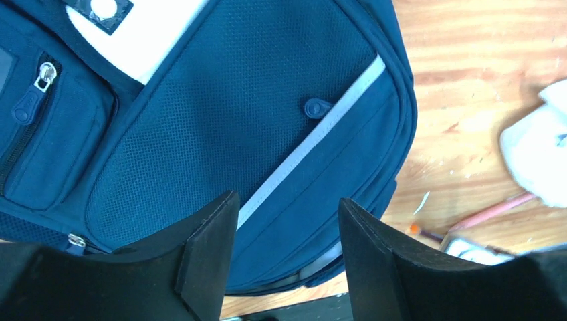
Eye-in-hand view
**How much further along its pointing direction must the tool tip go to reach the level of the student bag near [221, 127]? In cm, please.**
About 5.9 cm.

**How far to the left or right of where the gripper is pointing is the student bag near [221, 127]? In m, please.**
0.045 m to the left.

